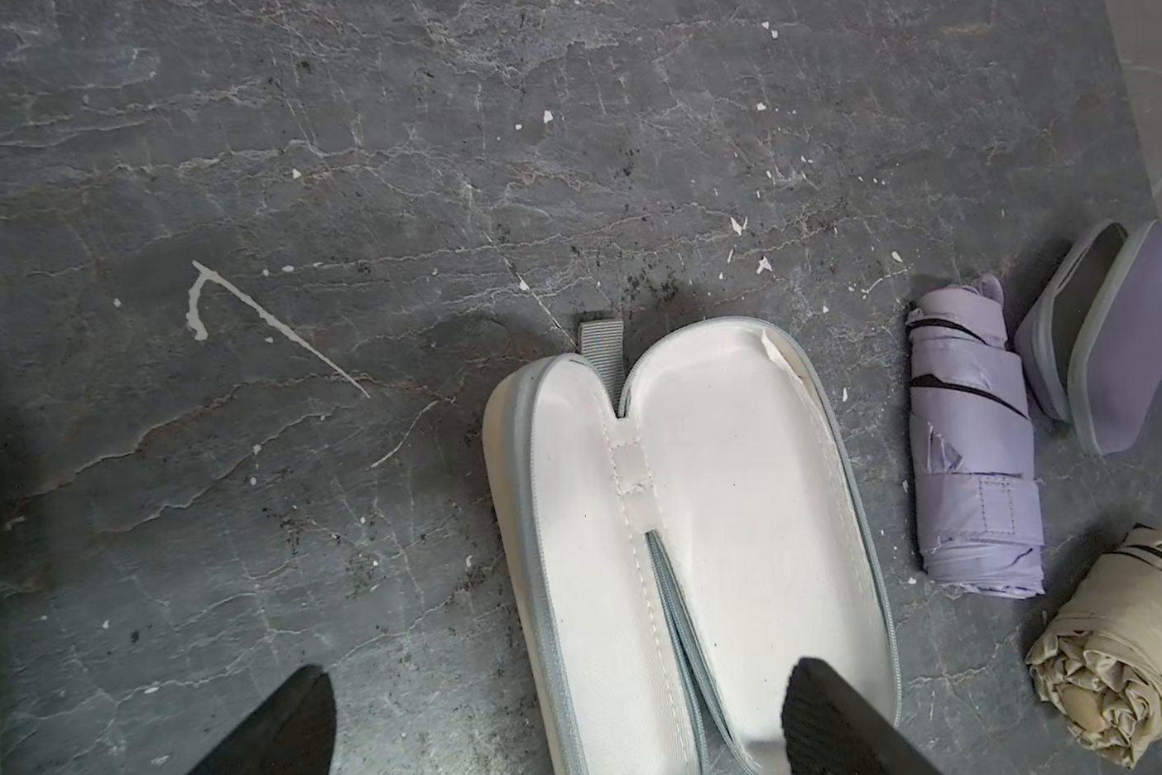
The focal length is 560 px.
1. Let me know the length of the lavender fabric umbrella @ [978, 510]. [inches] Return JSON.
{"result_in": 6.3}
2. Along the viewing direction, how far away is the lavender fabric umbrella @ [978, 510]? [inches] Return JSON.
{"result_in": 11.1}
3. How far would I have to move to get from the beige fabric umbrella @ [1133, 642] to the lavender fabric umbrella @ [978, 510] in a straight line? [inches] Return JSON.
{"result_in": 5.1}
